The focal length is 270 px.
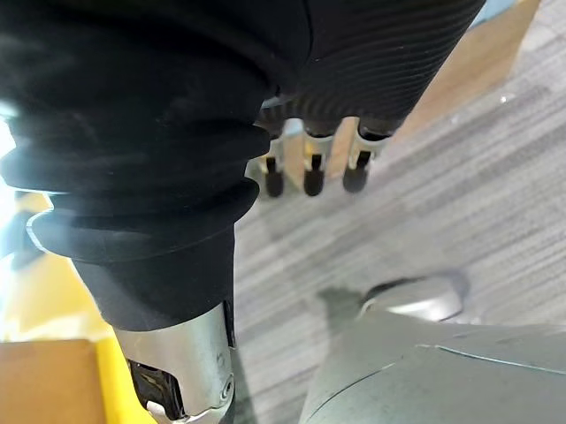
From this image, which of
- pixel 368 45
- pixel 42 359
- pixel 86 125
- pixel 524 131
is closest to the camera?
pixel 86 125

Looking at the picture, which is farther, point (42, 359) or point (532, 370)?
point (42, 359)

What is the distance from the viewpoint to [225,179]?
6.0cm

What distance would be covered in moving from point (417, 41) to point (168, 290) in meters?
0.085

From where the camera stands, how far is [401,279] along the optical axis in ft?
1.742

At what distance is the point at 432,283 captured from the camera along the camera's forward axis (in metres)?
0.510

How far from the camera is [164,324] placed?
0.201 feet

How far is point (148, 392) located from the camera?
0.243 feet

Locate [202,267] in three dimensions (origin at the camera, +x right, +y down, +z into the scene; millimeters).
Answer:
(-18, 11, 64)

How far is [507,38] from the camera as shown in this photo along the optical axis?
1.490 ft

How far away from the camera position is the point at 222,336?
0.248 feet

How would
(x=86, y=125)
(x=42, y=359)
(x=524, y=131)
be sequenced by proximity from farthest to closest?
1. (x=524, y=131)
2. (x=42, y=359)
3. (x=86, y=125)

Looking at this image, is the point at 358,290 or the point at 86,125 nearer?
the point at 86,125

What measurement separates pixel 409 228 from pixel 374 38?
0.550 metres

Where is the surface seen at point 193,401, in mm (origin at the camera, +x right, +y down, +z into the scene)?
(-23, 49, 73)

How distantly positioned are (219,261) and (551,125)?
71.4 centimetres

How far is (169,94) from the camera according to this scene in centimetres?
4.2

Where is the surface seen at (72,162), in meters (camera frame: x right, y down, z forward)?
(-0.034, -0.010, 0.044)

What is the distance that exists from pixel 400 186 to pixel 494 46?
0.284 meters

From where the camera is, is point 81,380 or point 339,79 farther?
point 81,380

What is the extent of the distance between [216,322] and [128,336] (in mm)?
21

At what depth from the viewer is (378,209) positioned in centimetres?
57.7

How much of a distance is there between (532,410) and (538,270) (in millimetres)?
515
